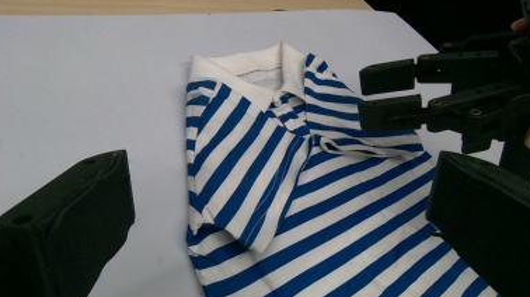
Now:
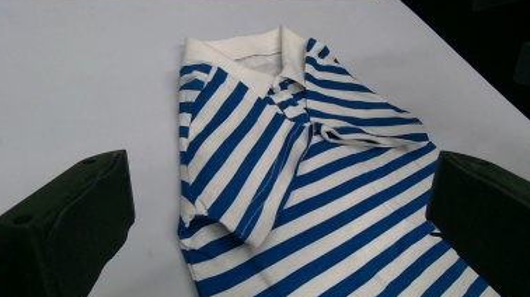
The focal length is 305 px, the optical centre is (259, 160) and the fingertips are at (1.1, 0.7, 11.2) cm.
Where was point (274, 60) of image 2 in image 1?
[274, 75]
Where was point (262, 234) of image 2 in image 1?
[266, 241]
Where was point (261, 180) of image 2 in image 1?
[264, 189]
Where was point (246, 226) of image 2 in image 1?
[250, 233]
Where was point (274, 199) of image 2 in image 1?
[276, 208]
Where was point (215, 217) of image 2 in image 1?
[221, 225]
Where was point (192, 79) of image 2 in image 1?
[198, 95]
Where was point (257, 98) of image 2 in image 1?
[259, 112]
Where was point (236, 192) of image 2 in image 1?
[240, 201]
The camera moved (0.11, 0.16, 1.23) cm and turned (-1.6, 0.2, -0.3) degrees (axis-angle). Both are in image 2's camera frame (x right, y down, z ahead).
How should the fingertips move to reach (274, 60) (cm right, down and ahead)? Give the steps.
Match in image 1: (274, 75)
Lens distortion: small
Corrected for the turn = (274, 75) rotated by (1.6, -0.2, 0.3) degrees = (274, 66)
Parallax in y = 66 − 60 = 6 px, too small to triangulate
Depth ≈ 28.9 cm
Right of the camera = (x − centre x) × depth ÷ focal length = (274 − 259) × 28.9 ÷ 305 = 1.4 cm
Down from the camera = (y − centre y) × depth ÷ focal length = (60 − 160) × 28.9 ÷ 305 = -9.5 cm
Offset = (right, down, depth) − fingertips = (1.4, -9.5, 28.9) − (1.1, 0.7, 11.2) = (0.3, -10.2, 17.7) cm
Between the fingers? no
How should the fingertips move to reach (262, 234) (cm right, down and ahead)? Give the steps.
Match in image 1: (266, 241)
Lens distortion: small
Corrected for the turn = (266, 241) rotated by (1.6, -0.2, 0.3) degrees = (264, 232)
Parallax in x = 264 − 262 = 2 px, too small to triangulate
Depth ≈ 17.4 cm
Right of the camera = (x − centre x) × depth ÷ focal length = (262 − 259) × 17.4 ÷ 305 = 0.2 cm
Down from the camera = (y − centre y) × depth ÷ focal length = (234 − 160) × 17.4 ÷ 305 = 4.2 cm
Offset = (right, down, depth) − fingertips = (0.2, 4.2, 17.4) − (1.1, 0.7, 11.2) = (-0.9, 3.5, 6.2) cm
Between the fingers? no
